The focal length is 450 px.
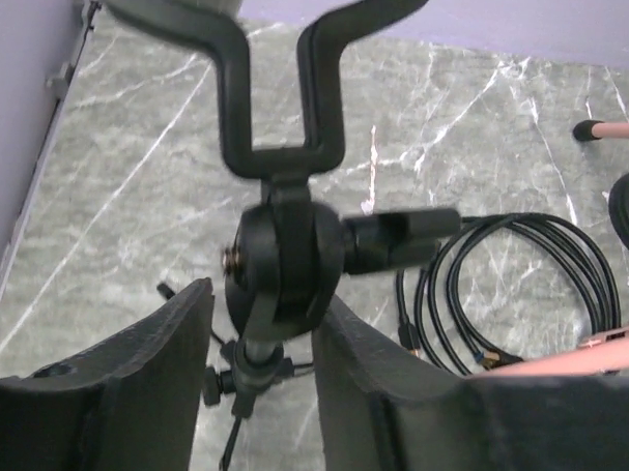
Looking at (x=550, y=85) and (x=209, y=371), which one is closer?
(x=209, y=371)

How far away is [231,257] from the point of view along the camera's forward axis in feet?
0.290

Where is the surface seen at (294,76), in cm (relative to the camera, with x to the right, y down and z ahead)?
(-2.0, -15.5, 43.4)

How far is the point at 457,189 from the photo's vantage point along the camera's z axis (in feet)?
1.345

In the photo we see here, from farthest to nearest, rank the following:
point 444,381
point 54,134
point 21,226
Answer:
point 54,134 → point 21,226 → point 444,381

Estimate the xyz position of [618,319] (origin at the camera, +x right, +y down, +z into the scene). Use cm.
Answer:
(24.4, 6.8, 37.8)

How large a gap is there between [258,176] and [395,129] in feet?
1.206

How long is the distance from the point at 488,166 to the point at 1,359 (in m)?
0.430

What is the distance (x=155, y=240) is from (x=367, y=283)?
0.563 ft

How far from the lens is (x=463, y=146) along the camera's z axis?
1.412 feet

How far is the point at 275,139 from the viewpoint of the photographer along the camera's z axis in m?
0.402

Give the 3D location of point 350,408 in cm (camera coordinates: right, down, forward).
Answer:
(0.5, 2.5, 6.6)

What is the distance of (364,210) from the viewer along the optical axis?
387 millimetres

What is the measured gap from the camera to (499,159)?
0.431 m

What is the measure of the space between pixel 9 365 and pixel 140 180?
0.169 m

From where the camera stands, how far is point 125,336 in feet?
0.301

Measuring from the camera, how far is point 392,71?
45.5cm

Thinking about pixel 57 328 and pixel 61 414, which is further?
pixel 57 328

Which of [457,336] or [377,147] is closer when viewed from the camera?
[457,336]

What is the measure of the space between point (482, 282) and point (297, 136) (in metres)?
0.201

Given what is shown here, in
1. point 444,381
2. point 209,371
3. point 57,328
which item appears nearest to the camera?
point 444,381

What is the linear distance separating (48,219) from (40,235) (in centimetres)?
1.4

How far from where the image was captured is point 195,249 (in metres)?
0.350
